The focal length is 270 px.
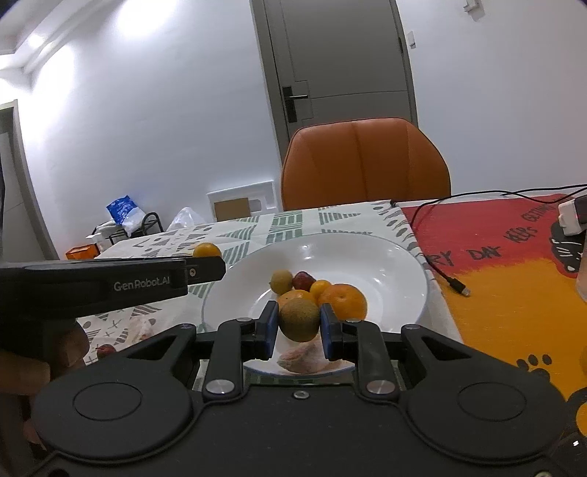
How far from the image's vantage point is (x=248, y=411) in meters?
0.049

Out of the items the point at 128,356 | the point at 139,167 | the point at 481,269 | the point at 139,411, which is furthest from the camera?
the point at 139,167

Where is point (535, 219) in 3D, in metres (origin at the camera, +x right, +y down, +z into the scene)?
(0.408, -0.039, 0.345)

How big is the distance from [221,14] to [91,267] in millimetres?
1911

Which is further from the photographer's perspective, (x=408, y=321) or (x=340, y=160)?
(x=340, y=160)

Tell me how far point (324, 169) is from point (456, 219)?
0.411 meters

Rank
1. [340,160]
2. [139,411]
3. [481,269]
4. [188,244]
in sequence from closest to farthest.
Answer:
[139,411] < [481,269] < [188,244] < [340,160]

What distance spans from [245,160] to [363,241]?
1513mm

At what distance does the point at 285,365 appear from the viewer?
0.164 metres

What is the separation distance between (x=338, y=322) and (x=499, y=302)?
0.222m

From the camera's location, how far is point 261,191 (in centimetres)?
172.1

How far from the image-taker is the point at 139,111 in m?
1.523

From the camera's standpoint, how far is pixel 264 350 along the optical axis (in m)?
0.091

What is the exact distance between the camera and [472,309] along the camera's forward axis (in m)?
0.224

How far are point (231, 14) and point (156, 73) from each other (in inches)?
25.26

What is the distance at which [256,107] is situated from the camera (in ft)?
4.972

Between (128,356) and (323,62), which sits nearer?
(128,356)

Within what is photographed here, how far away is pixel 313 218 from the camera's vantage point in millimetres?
486

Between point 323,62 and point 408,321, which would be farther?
point 323,62

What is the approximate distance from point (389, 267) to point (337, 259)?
0.066 meters

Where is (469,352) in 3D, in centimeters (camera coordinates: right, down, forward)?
(4.9, 3.2, 6.5)

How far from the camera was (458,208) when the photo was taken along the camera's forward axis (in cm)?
44.1

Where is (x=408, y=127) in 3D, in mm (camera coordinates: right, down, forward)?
(314, -336, 709)
